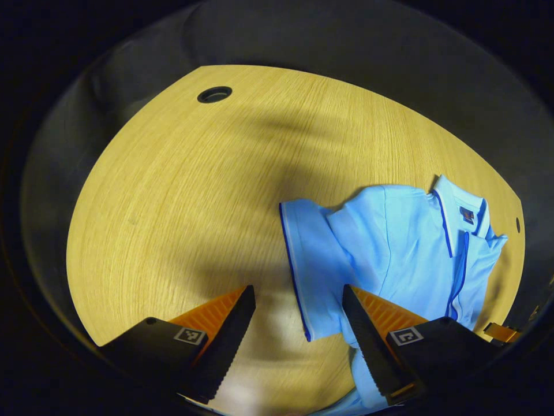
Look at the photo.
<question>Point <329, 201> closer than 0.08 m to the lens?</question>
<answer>no</answer>
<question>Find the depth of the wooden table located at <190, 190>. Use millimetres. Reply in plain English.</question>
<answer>The distance between the lens and the wooden table located at <190, 190> is 185 mm.</answer>
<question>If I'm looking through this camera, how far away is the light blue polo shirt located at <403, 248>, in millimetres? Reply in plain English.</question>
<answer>Looking through the camera, the light blue polo shirt located at <403, 248> is about 163 mm away.</answer>
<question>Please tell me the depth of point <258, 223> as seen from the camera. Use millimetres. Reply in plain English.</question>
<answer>Point <258, 223> appears at a camera distance of 179 mm.</answer>
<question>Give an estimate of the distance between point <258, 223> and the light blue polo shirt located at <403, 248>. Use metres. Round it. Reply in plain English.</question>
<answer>Measured in 3D, the distance from point <258, 223> to the light blue polo shirt located at <403, 248> is 0.16 m.</answer>
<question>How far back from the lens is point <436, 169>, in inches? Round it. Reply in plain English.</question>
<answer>The estimated depth of point <436, 169> from the camera is 8 in.</answer>
